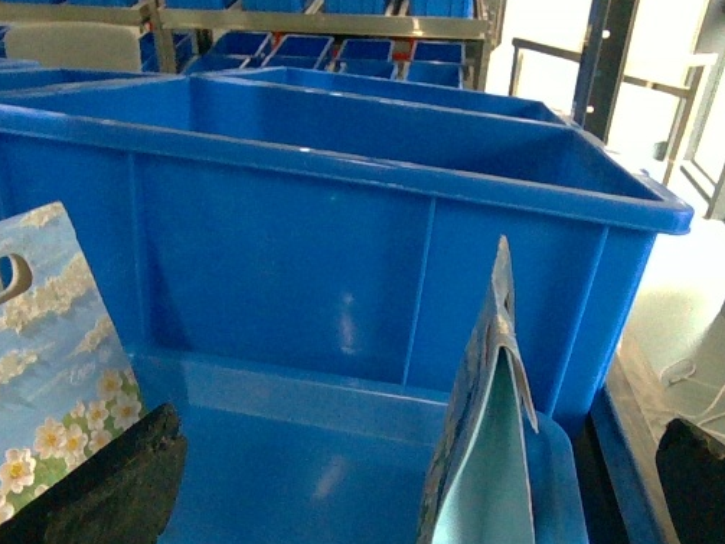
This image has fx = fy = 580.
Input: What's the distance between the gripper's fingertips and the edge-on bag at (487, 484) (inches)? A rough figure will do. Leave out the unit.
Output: 5
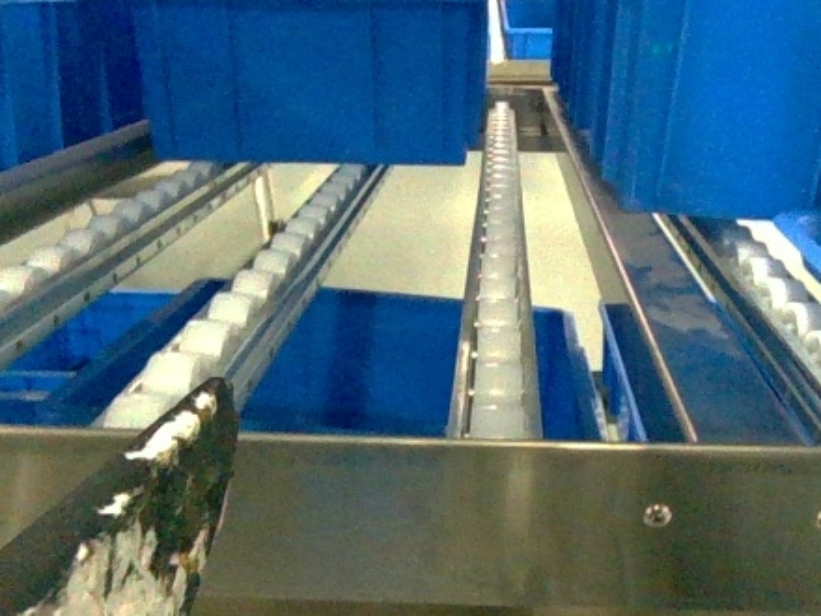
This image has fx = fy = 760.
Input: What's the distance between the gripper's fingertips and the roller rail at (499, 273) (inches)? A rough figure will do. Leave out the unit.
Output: 14
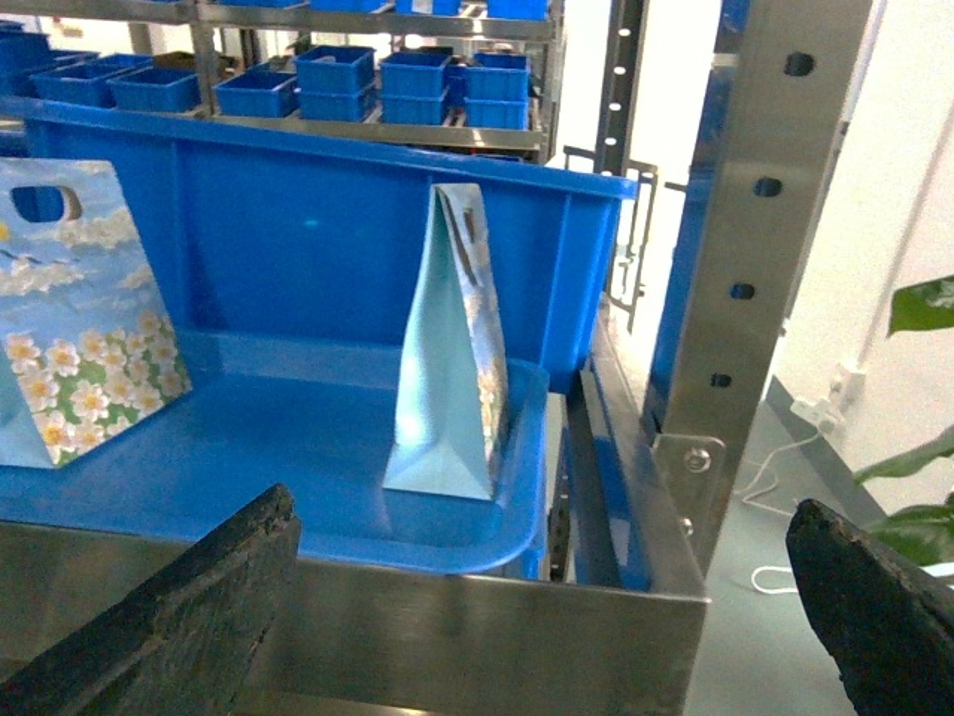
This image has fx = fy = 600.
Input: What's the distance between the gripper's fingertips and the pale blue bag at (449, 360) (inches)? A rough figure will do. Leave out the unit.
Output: 8
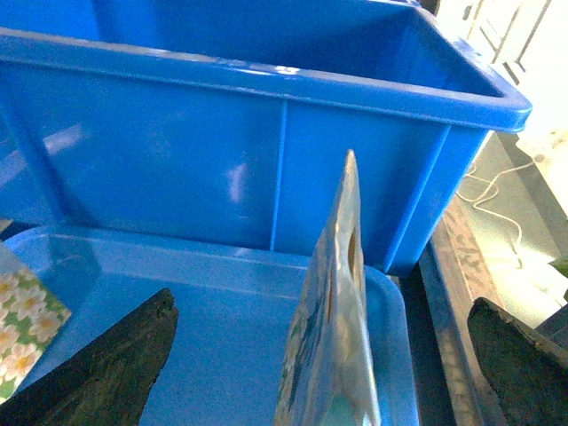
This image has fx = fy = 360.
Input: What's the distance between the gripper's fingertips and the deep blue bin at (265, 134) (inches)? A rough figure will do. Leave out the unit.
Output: 6
